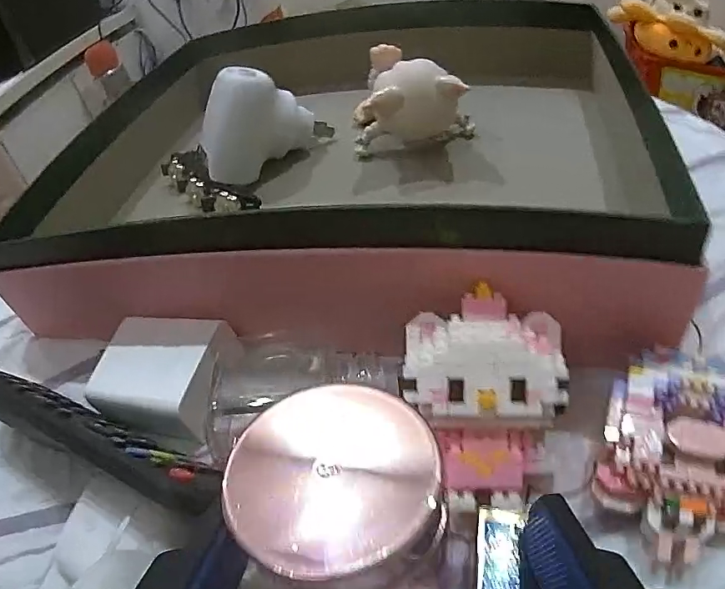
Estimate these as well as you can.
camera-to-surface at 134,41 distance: 1.113 meters.
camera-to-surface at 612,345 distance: 0.141 meters.
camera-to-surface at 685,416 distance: 0.113 meters.
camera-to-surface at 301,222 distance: 0.141 meters.
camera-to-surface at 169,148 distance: 0.321 meters.
